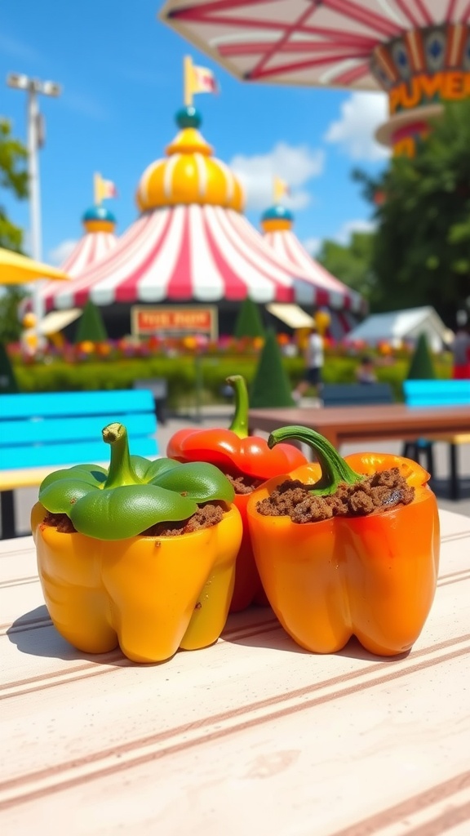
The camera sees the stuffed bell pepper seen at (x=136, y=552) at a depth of 45.5 cm.
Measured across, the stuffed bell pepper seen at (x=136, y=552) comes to 9.1 cm.
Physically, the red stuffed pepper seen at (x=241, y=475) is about 10.4 cm in length.
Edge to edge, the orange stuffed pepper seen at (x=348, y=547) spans 8.2 cm.
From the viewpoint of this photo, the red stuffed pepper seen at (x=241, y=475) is 48.6 cm away.
